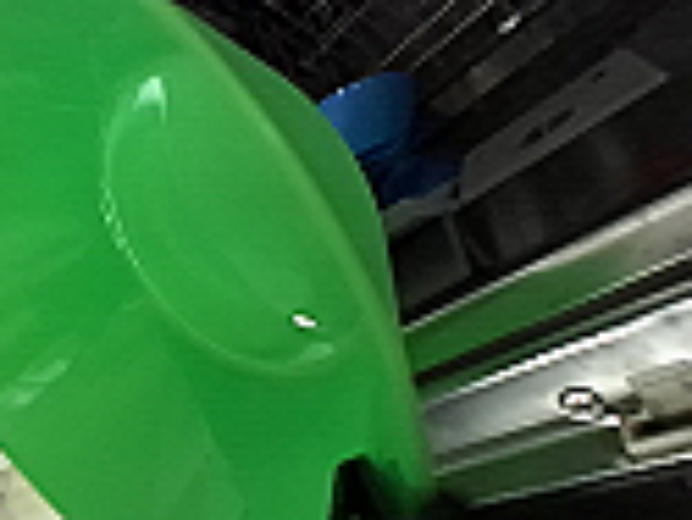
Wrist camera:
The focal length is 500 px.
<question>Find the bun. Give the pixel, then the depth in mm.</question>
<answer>There isn't a bun in this view.</answer>
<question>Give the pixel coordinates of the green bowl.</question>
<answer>(x=152, y=262)</answer>
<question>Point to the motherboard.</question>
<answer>I can't see the motherboard here.</answer>
